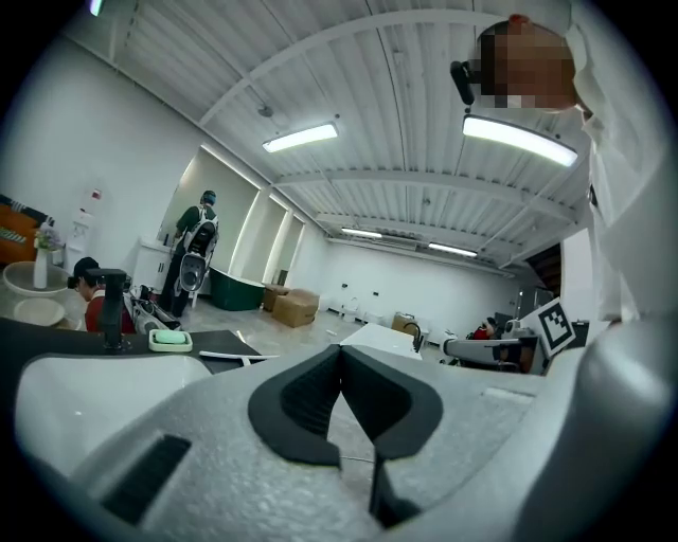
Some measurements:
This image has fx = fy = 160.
Which one is closer to the lens, the surface at 290,231 or the surface at 230,230, in this image?
surface at 230,230

I want the one farther from the camera, the surface at 386,200 or the surface at 270,282.
surface at 270,282

Determine whether the surface at 422,265 is located at a distance greater than 9.1 metres from the camera.
no

distance camera the surface at 293,255
Give it in m.
4.93

Depth reading at the surface at 430,356 in m?
3.17

